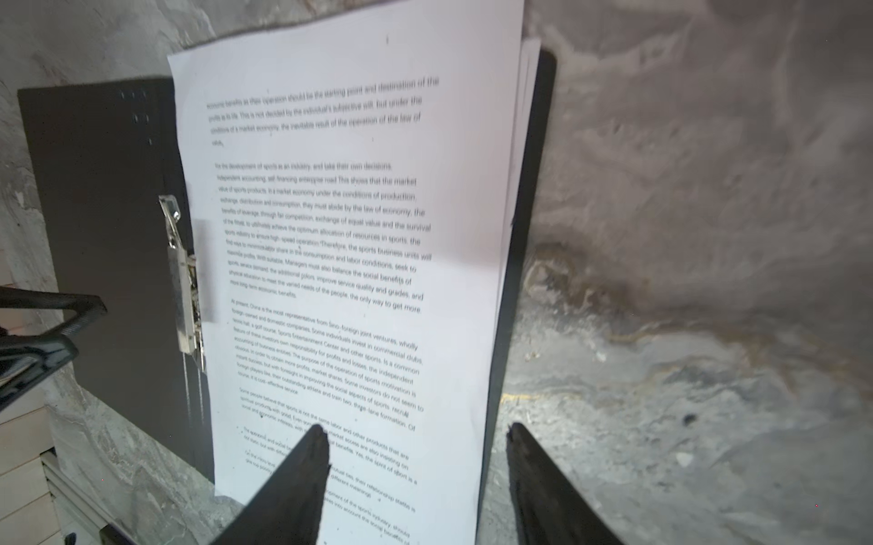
To slide the silver spine clip at (183, 292) to the horizontal centre of the photo, which way should it move, right or left?
Answer:
Right.
To keep a tool well away from the files at (340, 235), on which side of the silver spine clip at (183, 292) should it wait, left or right in the image?
Answer:
Left.
